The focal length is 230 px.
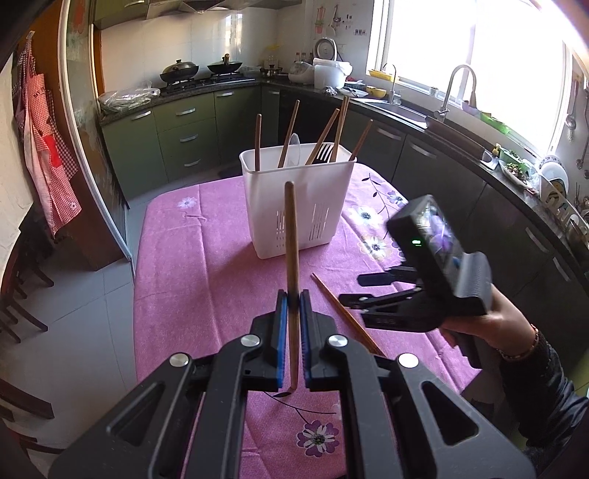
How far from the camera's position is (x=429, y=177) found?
32.02 inches

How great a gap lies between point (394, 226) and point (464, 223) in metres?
0.856

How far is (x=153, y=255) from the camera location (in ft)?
1.134

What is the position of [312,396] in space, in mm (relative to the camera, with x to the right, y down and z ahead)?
(24, 180, 219)

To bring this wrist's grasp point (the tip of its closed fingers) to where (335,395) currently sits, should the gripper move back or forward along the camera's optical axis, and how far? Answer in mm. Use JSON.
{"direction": "forward", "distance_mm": 89}

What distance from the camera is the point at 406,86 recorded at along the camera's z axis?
3.671 ft

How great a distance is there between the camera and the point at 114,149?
1150 mm

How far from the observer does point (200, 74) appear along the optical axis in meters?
1.551

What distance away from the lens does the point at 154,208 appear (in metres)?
0.433

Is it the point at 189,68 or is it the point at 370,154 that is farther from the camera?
the point at 189,68

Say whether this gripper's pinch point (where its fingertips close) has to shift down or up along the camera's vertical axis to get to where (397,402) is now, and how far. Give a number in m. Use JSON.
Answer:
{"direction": "down", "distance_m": 0.018}

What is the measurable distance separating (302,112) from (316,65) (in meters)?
0.345

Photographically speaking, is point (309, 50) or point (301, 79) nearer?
point (301, 79)

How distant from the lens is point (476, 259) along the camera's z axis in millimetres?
182

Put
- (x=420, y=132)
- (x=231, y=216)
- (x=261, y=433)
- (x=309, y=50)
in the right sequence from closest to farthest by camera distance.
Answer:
(x=261, y=433) < (x=231, y=216) < (x=420, y=132) < (x=309, y=50)

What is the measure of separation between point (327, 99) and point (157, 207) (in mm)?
1084

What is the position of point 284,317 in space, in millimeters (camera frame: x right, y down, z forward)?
(-3, 35, 101)

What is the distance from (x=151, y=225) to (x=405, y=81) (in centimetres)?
176.9

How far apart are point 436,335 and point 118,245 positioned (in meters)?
1.512

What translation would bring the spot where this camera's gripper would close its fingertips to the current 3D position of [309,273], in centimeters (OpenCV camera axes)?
(2.7, 1.4, 21.2)

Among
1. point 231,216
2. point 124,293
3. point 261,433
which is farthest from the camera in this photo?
point 124,293

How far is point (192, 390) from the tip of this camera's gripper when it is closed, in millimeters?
79

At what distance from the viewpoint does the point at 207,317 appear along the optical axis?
0.281 m

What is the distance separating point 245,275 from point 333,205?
0.166 meters

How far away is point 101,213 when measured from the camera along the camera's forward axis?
2.899 feet

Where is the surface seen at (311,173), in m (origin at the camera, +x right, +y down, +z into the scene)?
(0.023, -0.082, 0.262)
